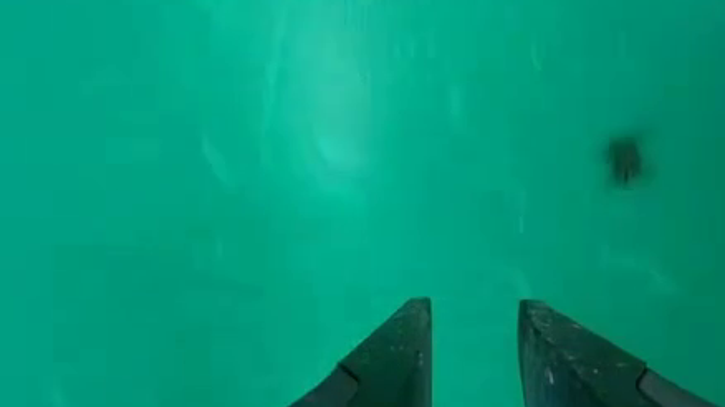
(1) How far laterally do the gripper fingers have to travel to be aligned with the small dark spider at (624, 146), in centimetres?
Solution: 9.0 cm to the right, roughly.
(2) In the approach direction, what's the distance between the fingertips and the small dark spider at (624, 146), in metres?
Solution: The small dark spider at (624, 146): 0.177 m.
